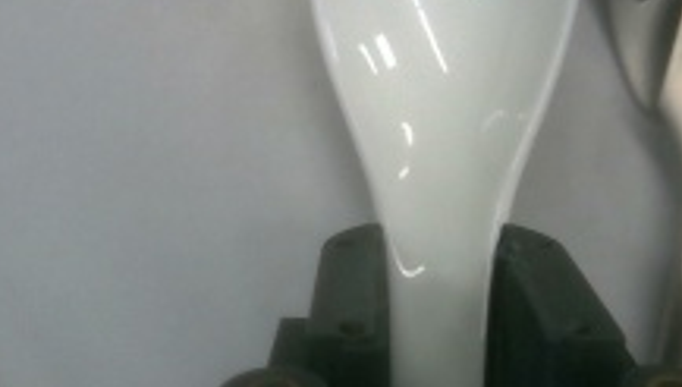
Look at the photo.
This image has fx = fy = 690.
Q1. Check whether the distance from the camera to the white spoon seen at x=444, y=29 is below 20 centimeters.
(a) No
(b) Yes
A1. b

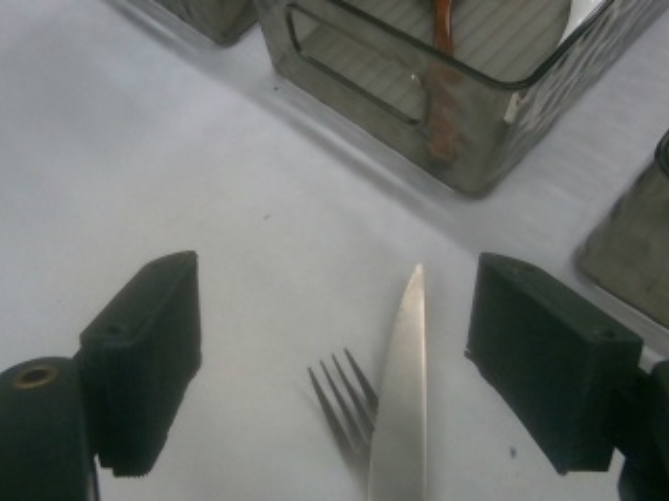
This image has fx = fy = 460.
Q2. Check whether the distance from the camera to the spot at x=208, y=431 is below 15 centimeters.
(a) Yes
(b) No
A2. b

